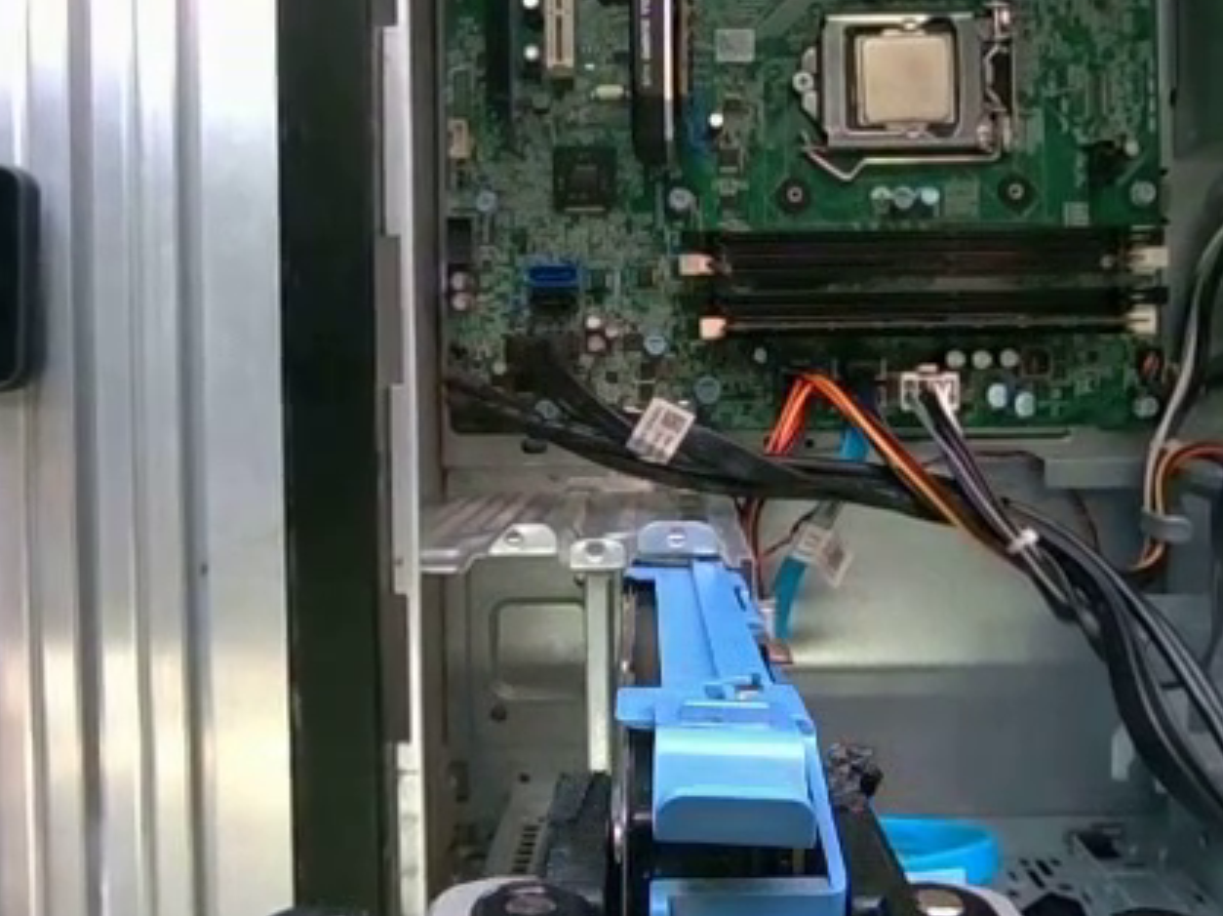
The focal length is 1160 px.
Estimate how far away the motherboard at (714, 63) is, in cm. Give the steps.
Physical size ≈ 24.4 cm
Opposite edges: (443, 67), (1153, 58)
Apparent size = √((1153 - 443)² + (67 - 58)²) = 710 px
Depth = focal length · physical size / apparent size = 1160 · 24.4 / 710 = 39.9 cm
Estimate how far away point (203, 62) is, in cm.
41.6
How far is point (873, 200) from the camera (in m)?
0.40
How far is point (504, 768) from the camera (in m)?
0.41
